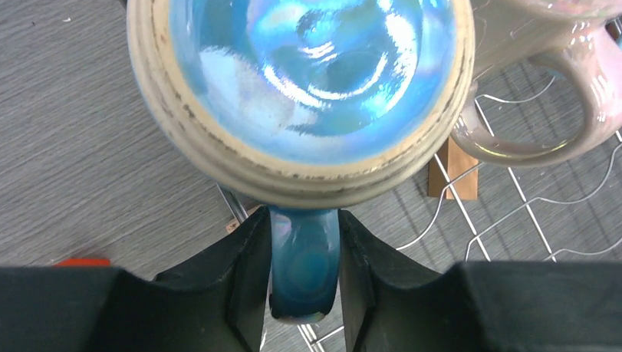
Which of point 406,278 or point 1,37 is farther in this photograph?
point 1,37

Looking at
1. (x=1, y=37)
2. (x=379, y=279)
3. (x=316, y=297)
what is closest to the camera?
(x=379, y=279)

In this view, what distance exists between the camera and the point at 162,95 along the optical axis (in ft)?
0.238

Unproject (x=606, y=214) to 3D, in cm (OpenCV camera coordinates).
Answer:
(24.7, 3.2, 27.6)

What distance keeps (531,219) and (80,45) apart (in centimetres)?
35.5

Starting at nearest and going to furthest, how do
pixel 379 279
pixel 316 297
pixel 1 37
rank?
pixel 379 279 < pixel 316 297 < pixel 1 37

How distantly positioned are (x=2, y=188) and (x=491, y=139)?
293 mm

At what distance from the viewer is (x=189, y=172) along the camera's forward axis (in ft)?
0.740

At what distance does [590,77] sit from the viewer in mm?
106

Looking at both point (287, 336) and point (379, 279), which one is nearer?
point (379, 279)

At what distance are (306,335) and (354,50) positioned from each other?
0.213m

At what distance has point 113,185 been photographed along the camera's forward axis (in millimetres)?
218

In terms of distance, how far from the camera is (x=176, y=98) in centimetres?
7.2

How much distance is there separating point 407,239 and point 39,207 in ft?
0.829

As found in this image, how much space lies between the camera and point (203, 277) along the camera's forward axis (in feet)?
0.242

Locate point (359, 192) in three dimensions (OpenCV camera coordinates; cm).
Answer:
(1.2, 0.4, 8.0)

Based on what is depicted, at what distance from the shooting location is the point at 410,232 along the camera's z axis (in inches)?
9.82

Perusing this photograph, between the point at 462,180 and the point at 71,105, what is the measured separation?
0.268 metres

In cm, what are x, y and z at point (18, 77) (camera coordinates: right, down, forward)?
(-18.8, -6.4, 21.0)

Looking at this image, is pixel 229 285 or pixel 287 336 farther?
pixel 287 336

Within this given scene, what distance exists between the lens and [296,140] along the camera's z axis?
7.8 cm

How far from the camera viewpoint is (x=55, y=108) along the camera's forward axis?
213 mm

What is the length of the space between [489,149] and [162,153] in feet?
0.650
